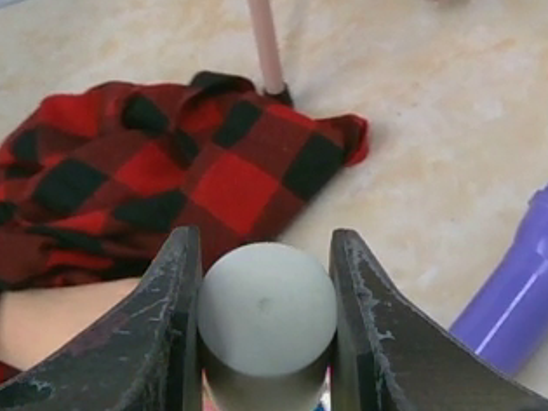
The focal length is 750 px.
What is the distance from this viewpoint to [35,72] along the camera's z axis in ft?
2.353

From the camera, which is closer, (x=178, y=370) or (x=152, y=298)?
(x=178, y=370)

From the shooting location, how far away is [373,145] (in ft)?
1.528

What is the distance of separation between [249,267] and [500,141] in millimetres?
329

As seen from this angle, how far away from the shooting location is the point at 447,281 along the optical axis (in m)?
0.392

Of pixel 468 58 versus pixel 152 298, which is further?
pixel 468 58

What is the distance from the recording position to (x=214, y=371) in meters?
0.083

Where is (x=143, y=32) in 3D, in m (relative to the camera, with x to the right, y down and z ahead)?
(-0.116, -0.155, 0.666)

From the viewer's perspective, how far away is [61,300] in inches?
16.82

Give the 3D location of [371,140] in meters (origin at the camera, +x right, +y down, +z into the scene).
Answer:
(0.061, -0.041, 0.468)

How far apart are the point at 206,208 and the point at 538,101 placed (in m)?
0.200

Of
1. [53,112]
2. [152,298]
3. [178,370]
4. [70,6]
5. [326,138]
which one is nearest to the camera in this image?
[178,370]

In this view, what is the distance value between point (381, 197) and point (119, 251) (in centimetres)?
15.6

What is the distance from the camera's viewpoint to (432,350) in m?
0.086

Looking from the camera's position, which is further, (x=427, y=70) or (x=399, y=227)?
(x=427, y=70)

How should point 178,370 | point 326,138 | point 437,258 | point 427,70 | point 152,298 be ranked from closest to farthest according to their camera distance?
1. point 178,370
2. point 152,298
3. point 437,258
4. point 326,138
5. point 427,70

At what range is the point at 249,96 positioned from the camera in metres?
0.485

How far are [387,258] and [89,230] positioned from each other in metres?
0.171

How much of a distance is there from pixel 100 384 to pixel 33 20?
30.35 inches

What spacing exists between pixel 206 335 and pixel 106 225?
1.170 ft

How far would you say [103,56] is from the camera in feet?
2.217

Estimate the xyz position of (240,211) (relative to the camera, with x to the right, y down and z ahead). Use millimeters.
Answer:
(-19, 3, 438)

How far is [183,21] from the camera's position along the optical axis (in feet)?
2.113
